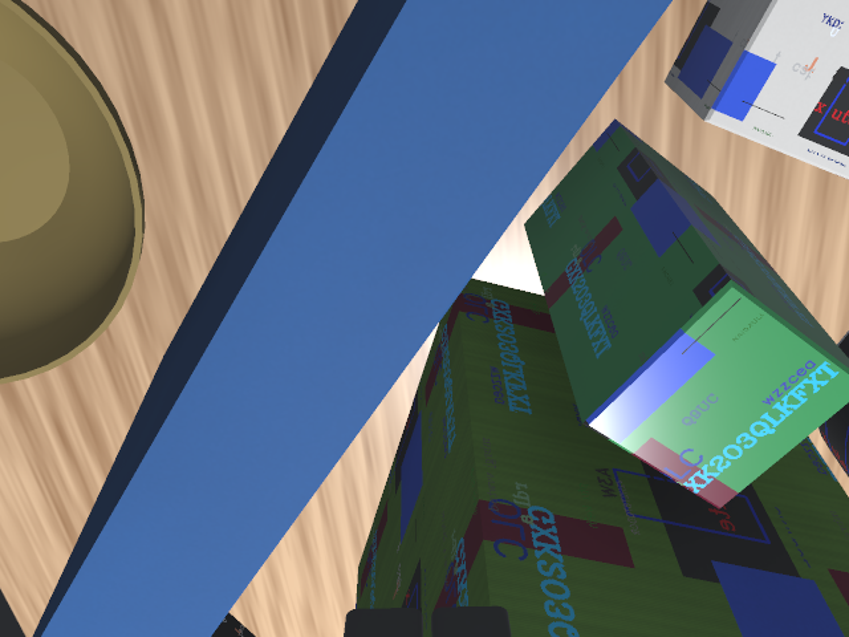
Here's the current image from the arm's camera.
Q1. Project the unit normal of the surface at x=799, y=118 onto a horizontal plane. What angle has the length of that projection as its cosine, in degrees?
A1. 90 deg

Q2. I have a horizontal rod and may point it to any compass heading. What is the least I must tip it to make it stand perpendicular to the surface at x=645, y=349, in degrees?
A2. 0 deg

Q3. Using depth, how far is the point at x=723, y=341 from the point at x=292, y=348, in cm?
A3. 8.2 centimeters

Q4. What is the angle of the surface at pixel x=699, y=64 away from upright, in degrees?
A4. 0 deg

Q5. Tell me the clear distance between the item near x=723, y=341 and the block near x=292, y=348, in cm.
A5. 4.7 centimeters

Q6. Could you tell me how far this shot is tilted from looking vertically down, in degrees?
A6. 30 deg

